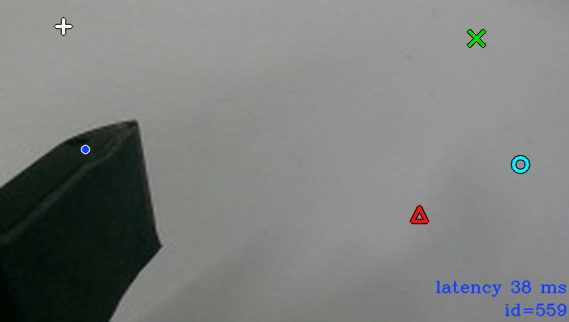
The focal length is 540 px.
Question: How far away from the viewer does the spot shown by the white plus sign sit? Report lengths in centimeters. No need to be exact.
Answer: About 17 centimeters.

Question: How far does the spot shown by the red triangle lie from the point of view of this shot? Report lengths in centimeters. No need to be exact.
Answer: About 14 centimeters.

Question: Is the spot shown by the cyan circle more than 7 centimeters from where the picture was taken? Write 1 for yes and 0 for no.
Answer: 1

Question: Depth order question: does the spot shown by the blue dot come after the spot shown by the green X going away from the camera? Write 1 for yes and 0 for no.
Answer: 0

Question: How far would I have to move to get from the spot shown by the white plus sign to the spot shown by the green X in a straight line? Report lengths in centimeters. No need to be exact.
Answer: About 13 centimeters.

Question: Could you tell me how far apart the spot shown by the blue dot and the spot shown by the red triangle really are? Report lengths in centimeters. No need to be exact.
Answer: About 8 centimeters.

